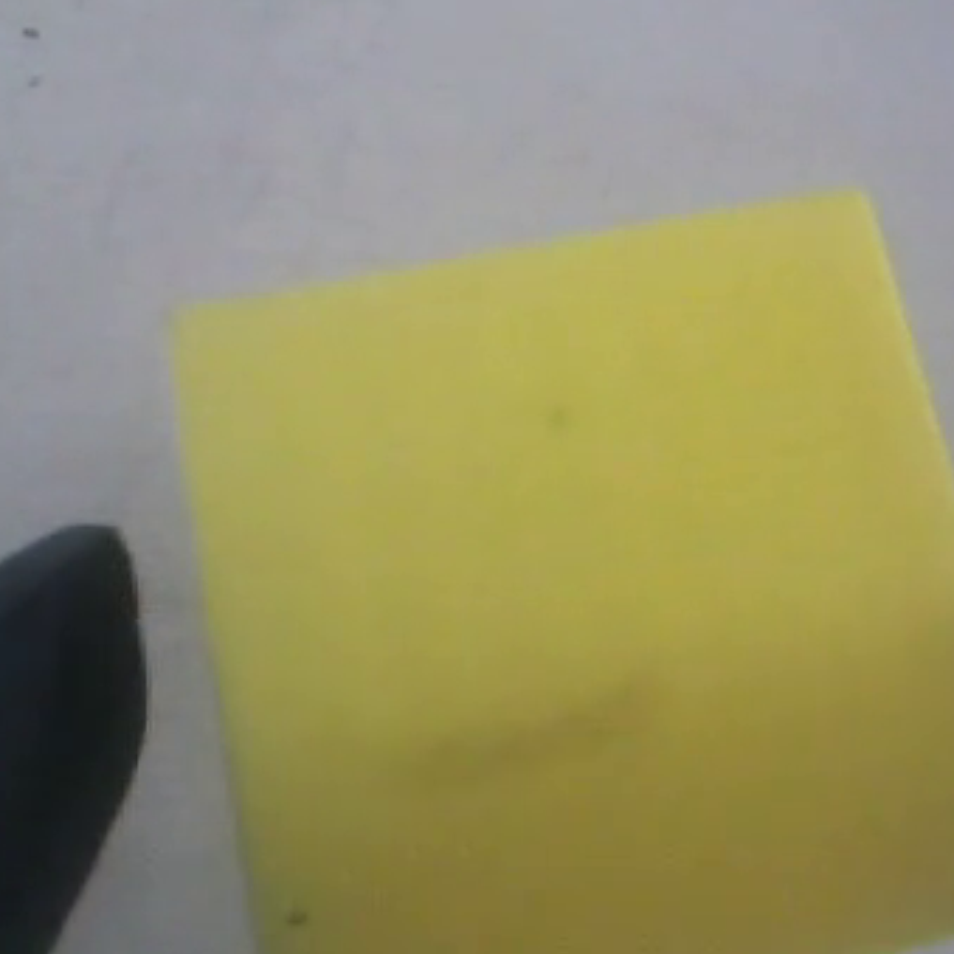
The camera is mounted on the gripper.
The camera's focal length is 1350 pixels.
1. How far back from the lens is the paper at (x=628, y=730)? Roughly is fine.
103 millimetres.
